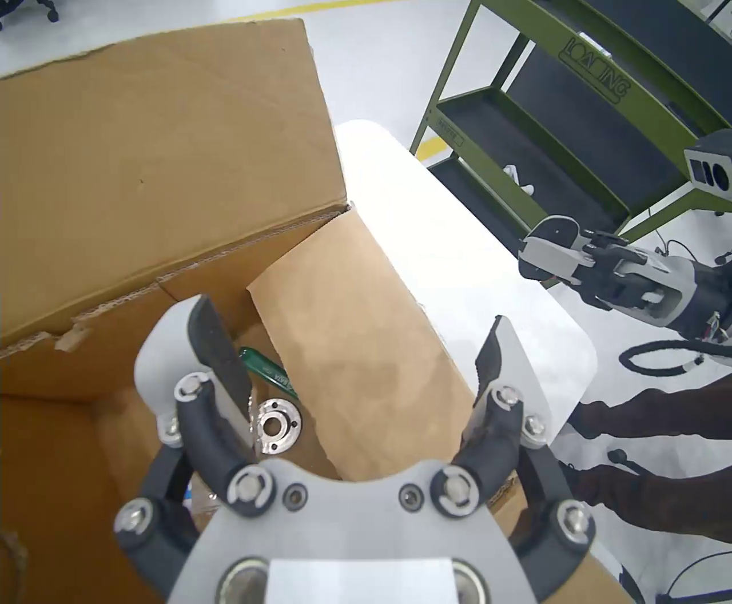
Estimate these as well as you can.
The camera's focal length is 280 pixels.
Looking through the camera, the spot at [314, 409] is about 22.4 centimetres away.
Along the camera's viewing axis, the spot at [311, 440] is 30.2 centimetres out.
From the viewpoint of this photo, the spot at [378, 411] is 20.9 centimetres away.
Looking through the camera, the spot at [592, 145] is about 91.1 centimetres away.
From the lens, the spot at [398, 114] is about 151.1 centimetres away.
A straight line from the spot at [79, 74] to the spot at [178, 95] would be 5.2 centimetres long.
